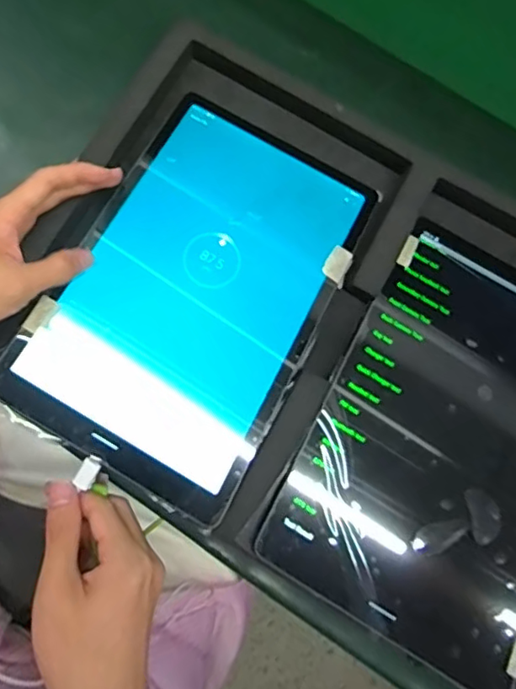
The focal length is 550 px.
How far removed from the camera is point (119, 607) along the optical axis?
311 mm

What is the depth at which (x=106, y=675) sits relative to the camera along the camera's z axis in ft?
1.001

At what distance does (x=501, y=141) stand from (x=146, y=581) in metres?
0.401

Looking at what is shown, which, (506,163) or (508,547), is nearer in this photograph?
(508,547)

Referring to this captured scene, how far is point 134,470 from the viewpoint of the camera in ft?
1.140

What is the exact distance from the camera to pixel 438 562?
0.373m

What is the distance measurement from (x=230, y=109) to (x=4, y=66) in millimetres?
186

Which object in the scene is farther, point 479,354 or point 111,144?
point 479,354

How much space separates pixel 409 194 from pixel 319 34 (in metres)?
0.164

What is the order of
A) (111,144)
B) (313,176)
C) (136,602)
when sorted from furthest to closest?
(313,176), (111,144), (136,602)

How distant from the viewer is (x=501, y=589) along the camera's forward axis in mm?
372

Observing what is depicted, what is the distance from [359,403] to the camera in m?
0.378

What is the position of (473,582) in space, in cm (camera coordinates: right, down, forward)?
(12.6, 13.4, 37.2)

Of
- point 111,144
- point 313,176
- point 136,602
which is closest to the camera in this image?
point 136,602

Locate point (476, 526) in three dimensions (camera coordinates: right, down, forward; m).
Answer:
(0.133, 0.105, 0.379)

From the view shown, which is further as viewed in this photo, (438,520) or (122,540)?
(438,520)

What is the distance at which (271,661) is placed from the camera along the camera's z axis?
1.122 meters

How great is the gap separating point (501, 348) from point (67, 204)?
31.5 centimetres

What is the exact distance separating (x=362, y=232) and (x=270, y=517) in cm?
19.7

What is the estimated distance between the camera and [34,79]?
1.280 feet

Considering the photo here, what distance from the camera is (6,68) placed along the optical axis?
38.8 centimetres

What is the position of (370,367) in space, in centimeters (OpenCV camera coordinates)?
(7.4, 1.1, 38.3)

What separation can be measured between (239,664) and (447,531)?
89.5cm
